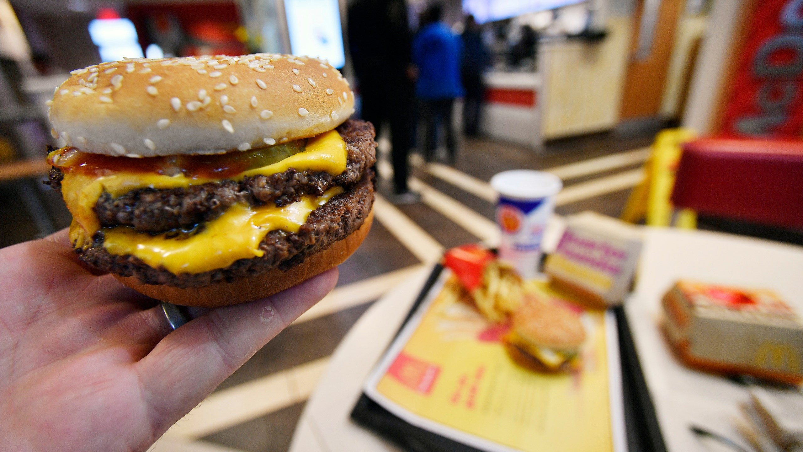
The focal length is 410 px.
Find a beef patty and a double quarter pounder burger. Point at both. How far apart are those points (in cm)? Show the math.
Beef patty: pixel (231, 191), depth ≈ 12.9 cm
Double quarter pounder burger: pixel (214, 172), depth ≈ 13.3 cm
Offset across the image ≈ 1.0 cm
Depth offset = 13.3 - 12.9 = 0.4 cm
Straight-line distance = sqrt(offset across the image^2 + depth offset^2) = sqrt(1.0^2 + 0.4^2) = 1.1 cm
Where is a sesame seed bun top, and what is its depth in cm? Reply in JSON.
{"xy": [199, 104], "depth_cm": 12.1}
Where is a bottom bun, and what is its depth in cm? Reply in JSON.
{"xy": [257, 281], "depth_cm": 14.1}
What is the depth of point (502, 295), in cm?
18.8
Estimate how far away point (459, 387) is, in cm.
15.3
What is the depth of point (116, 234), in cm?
13.1
